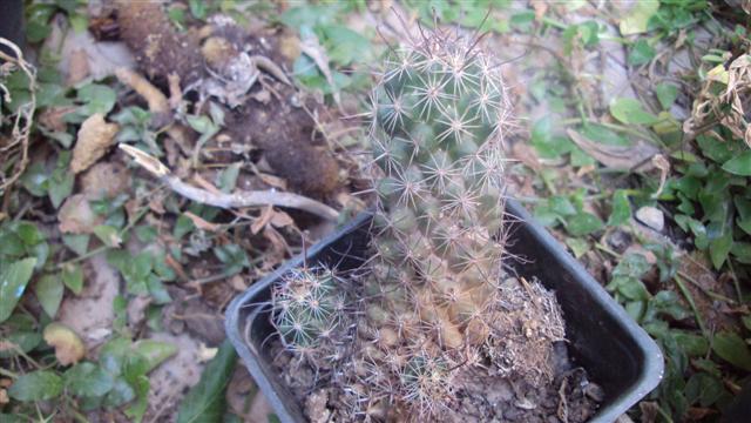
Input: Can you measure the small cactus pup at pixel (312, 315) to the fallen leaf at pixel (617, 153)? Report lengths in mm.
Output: 149 mm
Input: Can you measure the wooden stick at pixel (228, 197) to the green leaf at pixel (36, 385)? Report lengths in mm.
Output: 89 mm
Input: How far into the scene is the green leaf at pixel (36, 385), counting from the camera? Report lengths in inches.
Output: 12.5 in
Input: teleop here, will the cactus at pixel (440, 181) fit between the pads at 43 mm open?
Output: Yes
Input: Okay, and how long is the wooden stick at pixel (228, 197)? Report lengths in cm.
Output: 8.0 cm
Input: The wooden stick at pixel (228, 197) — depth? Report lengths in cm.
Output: 33.9 cm
